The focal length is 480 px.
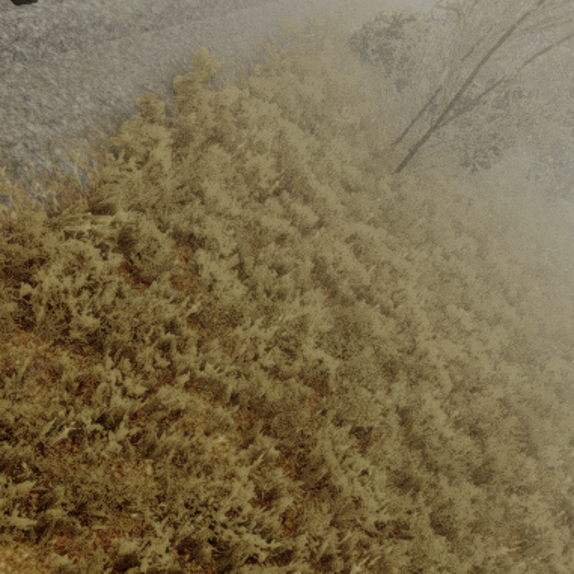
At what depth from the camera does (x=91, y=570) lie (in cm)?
302

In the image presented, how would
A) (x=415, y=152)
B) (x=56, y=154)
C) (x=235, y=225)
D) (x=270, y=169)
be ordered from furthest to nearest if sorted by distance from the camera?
1. (x=415, y=152)
2. (x=270, y=169)
3. (x=235, y=225)
4. (x=56, y=154)

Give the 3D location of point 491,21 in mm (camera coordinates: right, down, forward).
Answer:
(4037, -5063, 9887)

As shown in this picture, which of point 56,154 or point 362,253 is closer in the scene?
point 56,154

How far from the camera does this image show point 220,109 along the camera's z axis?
875cm

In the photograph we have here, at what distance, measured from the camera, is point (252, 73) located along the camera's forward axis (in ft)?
35.7

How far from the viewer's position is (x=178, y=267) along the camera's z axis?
18.3 ft

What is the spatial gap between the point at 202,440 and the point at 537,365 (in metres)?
8.10

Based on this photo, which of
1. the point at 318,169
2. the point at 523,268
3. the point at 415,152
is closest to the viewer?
the point at 318,169

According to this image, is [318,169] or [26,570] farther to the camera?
[318,169]

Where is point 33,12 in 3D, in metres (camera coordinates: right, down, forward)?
(-2.88, -3.10, 6.54)

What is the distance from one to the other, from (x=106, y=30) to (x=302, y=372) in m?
5.48

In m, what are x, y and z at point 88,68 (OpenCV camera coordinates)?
(-2.37, -2.59, 6.70)

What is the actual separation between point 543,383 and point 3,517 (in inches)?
362

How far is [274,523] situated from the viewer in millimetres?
3760

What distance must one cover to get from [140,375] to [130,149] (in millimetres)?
3123

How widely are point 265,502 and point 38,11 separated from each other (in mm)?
6276

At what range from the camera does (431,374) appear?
6.87 meters

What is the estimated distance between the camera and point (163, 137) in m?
6.56

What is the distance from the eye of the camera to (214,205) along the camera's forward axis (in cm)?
637

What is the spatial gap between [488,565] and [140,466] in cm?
405

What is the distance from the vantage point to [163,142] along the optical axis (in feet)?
20.3

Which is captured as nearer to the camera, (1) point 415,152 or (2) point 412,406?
(2) point 412,406
